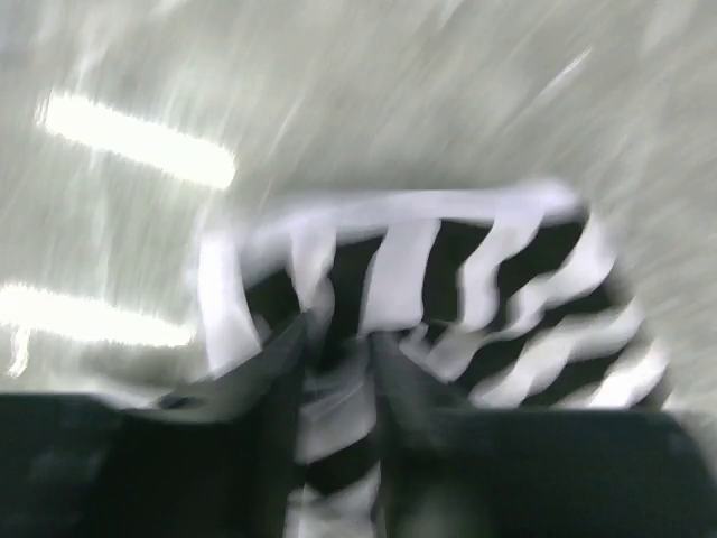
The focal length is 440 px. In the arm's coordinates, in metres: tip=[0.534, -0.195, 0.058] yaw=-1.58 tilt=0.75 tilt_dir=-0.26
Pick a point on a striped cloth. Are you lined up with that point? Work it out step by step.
Striped cloth: at (448, 304)
Going straight down, the gripper lands at: (334, 317)
Offset right in the image: about 0.046 m
Offset up in the image: about 0.001 m
Image right, in the arm's axes = (cos(yaw), sin(yaw)) = (cos(-1.58), sin(-1.58)) = (-0.009, -1.000)
Image up, in the arm's axes = (-sin(yaw), cos(yaw)) = (1.000, -0.009)
Move = offset right * image right + offset up * image up = 0.046 * (-0.009, -1.000) + 0.001 * (1.000, -0.009) = (0.001, -0.046) m
Target = tip + move = (0.534, -0.195) + (0.001, -0.046) = (0.535, -0.241) m
Distance to move = sqrt(0.001^2 + (-0.046)^2) = 0.046 m
Lined up (within 0.02 m)? 0.046 >= 0.02, so no
